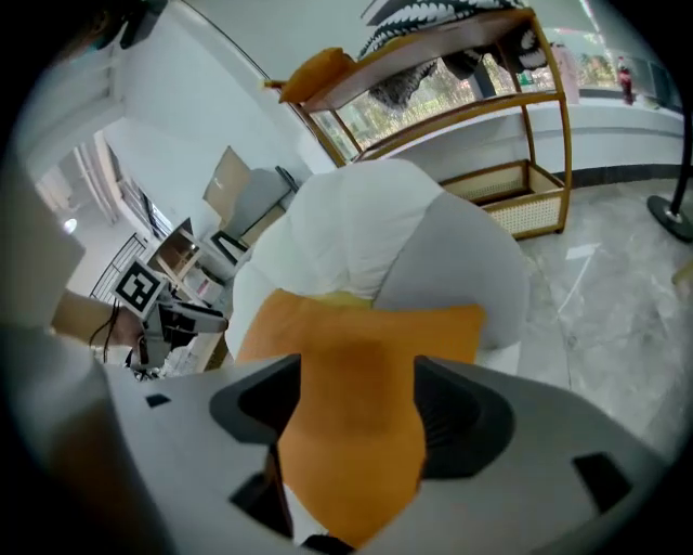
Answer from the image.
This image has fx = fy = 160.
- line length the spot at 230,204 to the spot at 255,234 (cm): 31.8
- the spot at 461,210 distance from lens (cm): 22.3
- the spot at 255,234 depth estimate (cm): 124.2
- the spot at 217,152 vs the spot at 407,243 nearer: spot at 407,243
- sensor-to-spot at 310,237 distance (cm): 50.7
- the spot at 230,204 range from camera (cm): 105.1
